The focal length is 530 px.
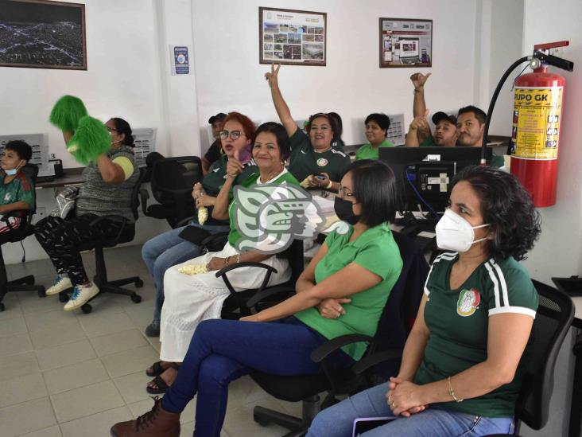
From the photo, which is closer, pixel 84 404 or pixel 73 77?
pixel 84 404

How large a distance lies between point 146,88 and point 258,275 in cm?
330

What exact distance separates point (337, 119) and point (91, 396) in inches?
133

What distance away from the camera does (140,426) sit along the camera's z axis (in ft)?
6.54

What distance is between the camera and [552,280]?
203 centimetres

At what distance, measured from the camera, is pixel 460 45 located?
6945 mm

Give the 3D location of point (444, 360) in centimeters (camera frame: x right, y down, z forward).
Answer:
(42, 39, 147)

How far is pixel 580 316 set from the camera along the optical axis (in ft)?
5.36

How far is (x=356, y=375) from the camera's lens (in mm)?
1791

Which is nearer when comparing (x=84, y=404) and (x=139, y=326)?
(x=84, y=404)

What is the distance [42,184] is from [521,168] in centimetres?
365

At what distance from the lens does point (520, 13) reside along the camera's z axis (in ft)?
20.7

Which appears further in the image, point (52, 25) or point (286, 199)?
point (52, 25)

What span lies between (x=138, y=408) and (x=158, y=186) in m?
2.33

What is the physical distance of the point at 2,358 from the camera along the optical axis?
119 inches

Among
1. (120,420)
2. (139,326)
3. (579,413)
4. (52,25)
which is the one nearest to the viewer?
(579,413)

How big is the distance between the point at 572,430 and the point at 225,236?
1879mm

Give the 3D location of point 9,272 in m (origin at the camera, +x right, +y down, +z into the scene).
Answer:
(-2.42, 0.46, 4.57)

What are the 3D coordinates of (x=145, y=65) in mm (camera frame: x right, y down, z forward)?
(-1399, -1472, 5125)

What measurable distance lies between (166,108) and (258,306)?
330cm

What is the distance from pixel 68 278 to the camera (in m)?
3.94

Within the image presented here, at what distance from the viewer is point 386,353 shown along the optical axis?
1.69 meters

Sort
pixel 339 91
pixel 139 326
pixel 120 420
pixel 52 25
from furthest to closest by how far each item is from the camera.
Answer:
pixel 339 91, pixel 52 25, pixel 139 326, pixel 120 420
